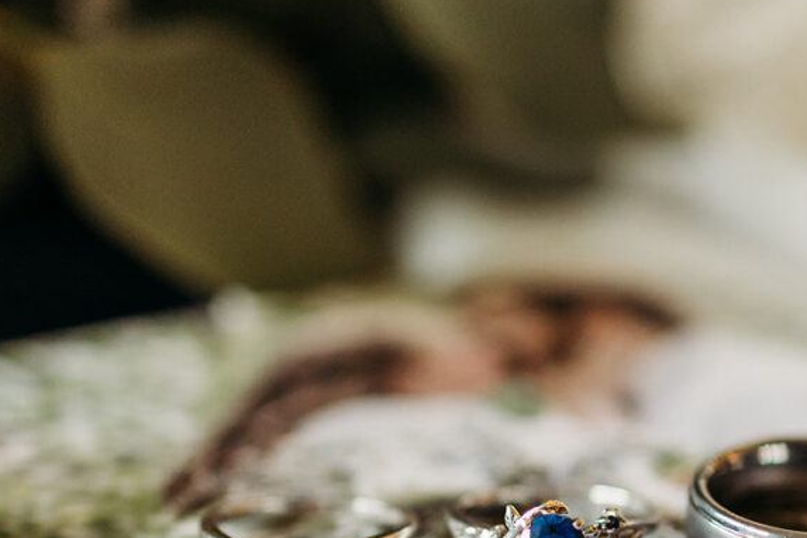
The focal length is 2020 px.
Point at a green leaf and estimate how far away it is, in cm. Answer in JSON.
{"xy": [202, 155], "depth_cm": 25.5}
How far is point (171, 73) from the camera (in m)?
0.257
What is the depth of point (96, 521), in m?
0.200
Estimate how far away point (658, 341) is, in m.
0.244
